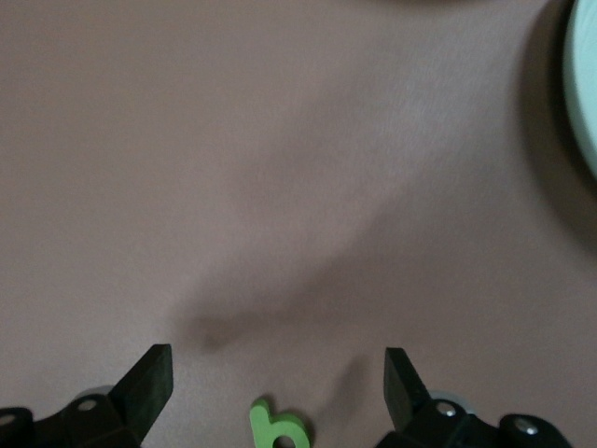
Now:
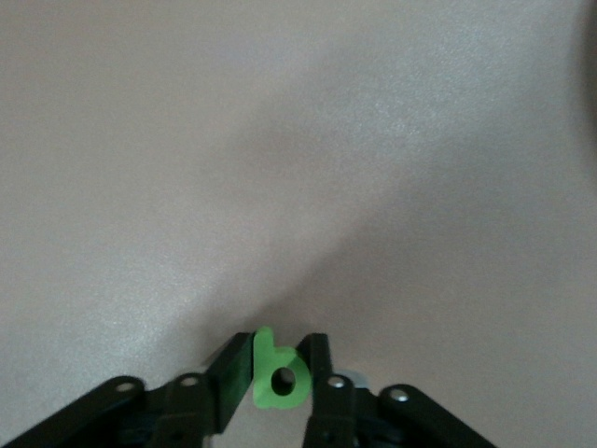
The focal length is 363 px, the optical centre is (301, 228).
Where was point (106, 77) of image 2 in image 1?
[101, 195]
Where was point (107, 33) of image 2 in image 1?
[101, 158]
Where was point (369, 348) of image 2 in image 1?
[345, 415]
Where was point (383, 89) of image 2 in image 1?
[337, 182]
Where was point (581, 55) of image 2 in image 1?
[509, 136]
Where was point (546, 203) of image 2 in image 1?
[494, 269]
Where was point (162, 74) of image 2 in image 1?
[147, 188]
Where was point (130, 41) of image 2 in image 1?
[119, 163]
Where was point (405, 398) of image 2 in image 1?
on the gripper
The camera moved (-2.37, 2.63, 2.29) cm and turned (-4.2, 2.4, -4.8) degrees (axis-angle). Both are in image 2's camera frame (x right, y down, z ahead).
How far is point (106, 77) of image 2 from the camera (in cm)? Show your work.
Same point in image 1: (101, 195)
Lens distortion: small
With the camera's turn undone = (101, 195) rotated by (4.2, -2.4, 4.8) degrees = (83, 149)
Parallax in y = 149 - 77 = 72 px
Pixels from centre = 149 - 228 = -79 px
Depth = (focal length · move down - pixels from centre · move ahead) / parallax = (363 · 2.63 - (-79) · 2.29) / 72 = (954.69 - (-180.91)) / 72 = 1135.6 / 72 = 15.8 cm
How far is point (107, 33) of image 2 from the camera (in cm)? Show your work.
Same point in image 1: (101, 158)
Lens distortion: small
With the camera's turn undone = (101, 158) rotated by (4.2, -2.4, 4.8) degrees = (85, 110)
Parallax in y = 110 - 33 = 77 px
Pixels from centre = 110 - 228 = -118 px
Depth = (focal length · move down - pixels from centre · move ahead) / parallax = (363 · 2.63 - (-118) · 2.29) / 77 = (954.69 - (-270.22)) / 77 = 1224.91 / 77 = 15.9 cm
